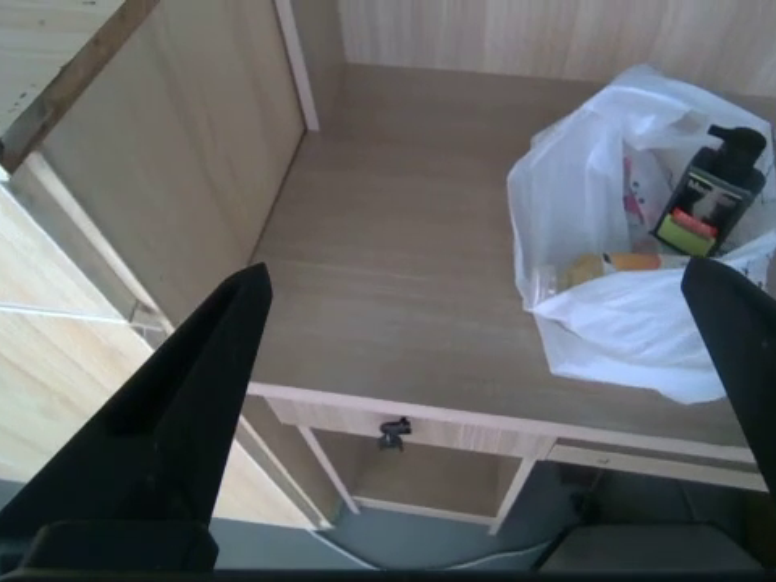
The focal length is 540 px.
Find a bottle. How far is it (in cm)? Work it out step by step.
Position in the image: (721, 185)
Endpoints: (684, 171), (746, 208)
Size in pixels = √((746 - 684)² + (208 - 171)²) = 72 px
Physical size ≈ 5.9 cm
Distance from the camera = focal length · physical size / size in pixels = 540 · 5.9 / 72 = 44.2 cm
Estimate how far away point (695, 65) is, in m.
0.637
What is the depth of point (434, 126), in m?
0.638
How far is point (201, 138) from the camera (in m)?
0.412
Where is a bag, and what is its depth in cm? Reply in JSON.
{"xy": [621, 338], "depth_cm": 42.1}
